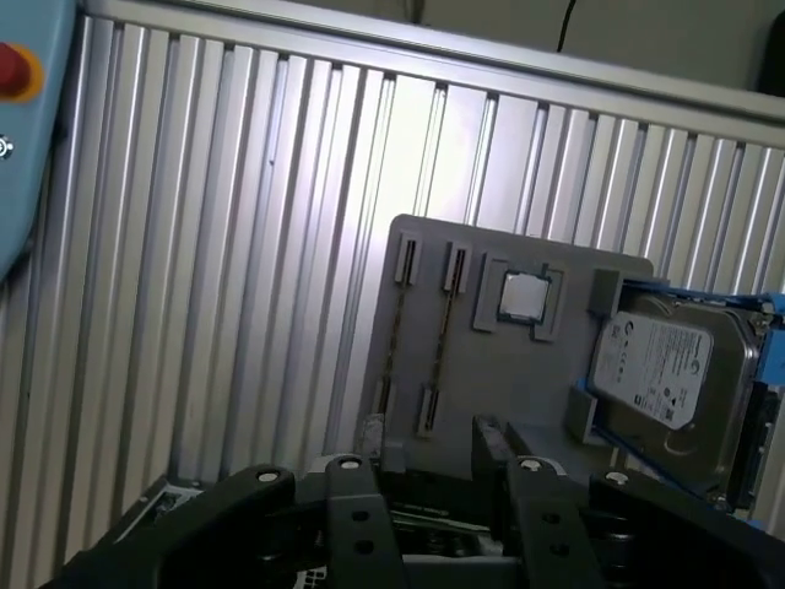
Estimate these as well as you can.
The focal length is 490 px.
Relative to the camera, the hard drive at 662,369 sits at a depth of 0.288 metres.
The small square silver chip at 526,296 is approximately 0.033 metres in width.
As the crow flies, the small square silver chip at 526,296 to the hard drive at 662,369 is 0.104 metres.
